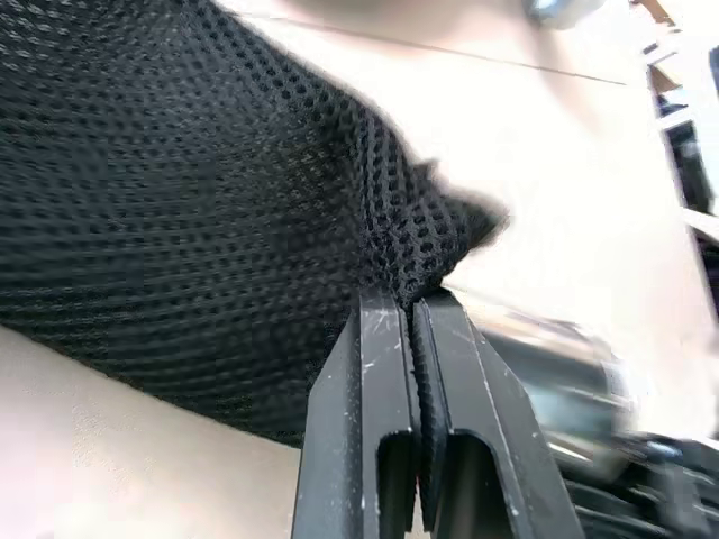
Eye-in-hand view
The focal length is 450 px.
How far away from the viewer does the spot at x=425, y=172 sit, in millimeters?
92

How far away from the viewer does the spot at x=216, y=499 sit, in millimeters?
130

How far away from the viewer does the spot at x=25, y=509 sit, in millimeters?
103

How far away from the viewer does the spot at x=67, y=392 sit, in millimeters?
112

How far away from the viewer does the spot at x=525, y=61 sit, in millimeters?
327

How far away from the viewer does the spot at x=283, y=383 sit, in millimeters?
98

